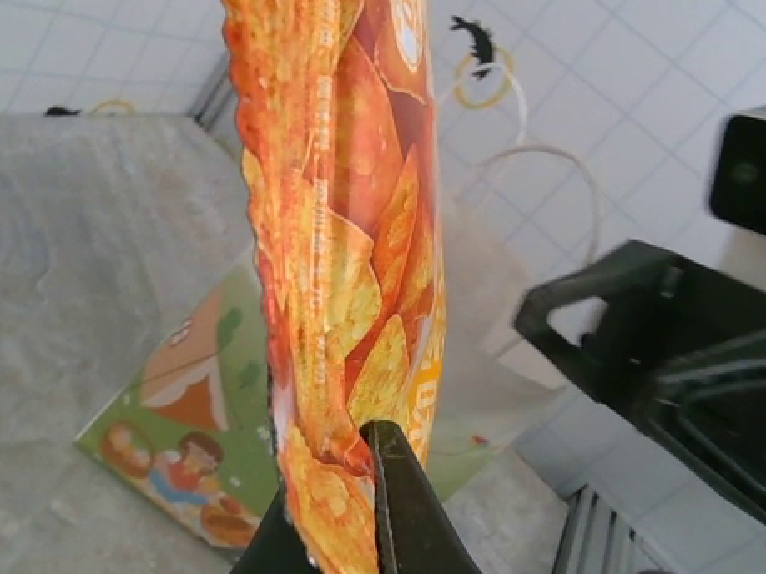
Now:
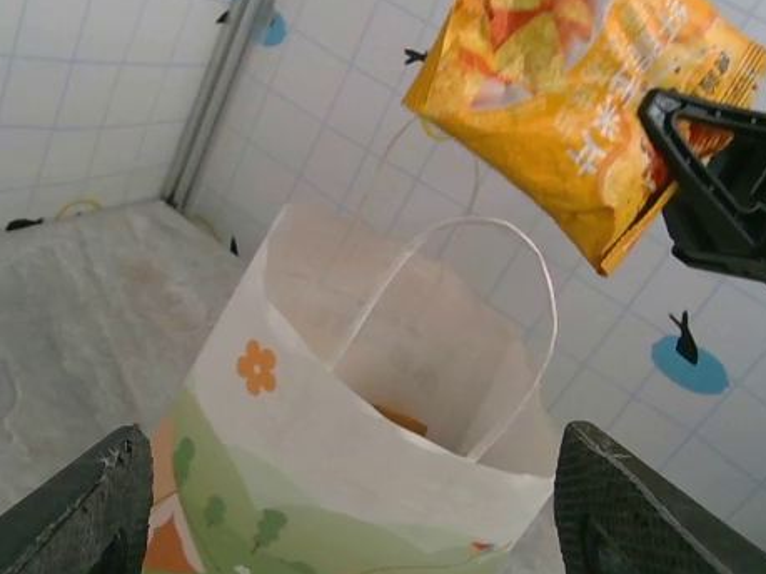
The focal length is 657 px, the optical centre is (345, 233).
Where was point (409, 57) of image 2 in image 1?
[456, 24]
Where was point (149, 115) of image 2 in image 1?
[196, 32]
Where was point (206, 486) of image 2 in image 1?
[245, 352]
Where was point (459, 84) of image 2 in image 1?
moved
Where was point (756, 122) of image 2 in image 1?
moved
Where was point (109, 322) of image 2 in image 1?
[135, 217]
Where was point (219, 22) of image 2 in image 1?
out of view
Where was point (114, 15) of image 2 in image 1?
out of view
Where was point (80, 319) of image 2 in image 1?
[110, 209]
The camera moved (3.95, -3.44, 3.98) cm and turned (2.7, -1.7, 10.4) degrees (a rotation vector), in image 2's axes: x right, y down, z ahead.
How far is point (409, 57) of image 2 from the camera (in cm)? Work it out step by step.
In image 1: (456, 24)
Lens distortion: small
Corrected for the turn = (456, 24) rotated by (-2.7, 1.7, -10.4) degrees = (438, 39)
Parallax in x = 438 - 409 = 29 px
Pixels from centre = 438 - 345 = 93 px
Depth = (focal length · move right - pixels from centre · move ahead) / parallax = (657 · 3.95 - 93 · 3.98) / 29 = (2595.15 - 370.14) / 29 = 2225.01 / 29 = 76.7 cm
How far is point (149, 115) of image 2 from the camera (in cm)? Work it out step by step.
In image 1: (196, 32)
Lens distortion: small
Corrected for the turn = (196, 32) rotated by (-2.7, 1.7, -10.4) degrees = (188, 94)
Parallax in x = 188 - 149 = 39 px
Pixels from centre = 188 - 345 = -157 px
Depth = (focal length · move right - pixels from centre · move ahead) / parallax = (657 · 3.95 - (-157) · 3.98) / 39 = (2595.15 - (-624.86)) / 39 = 3220.01 / 39 = 82.6 cm
